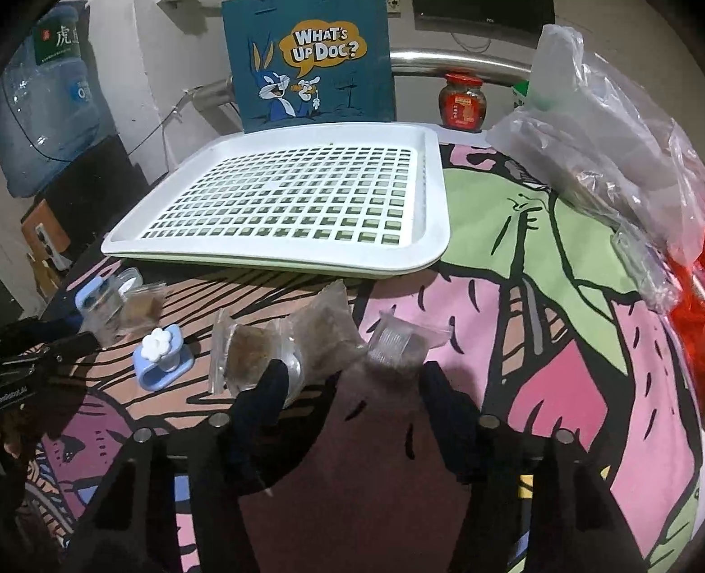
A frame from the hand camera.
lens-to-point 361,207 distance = 21 centimetres
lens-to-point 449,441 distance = 7 centimetres
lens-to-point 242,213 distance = 22 centimetres
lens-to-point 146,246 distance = 17 centimetres
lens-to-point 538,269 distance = 16 centimetres
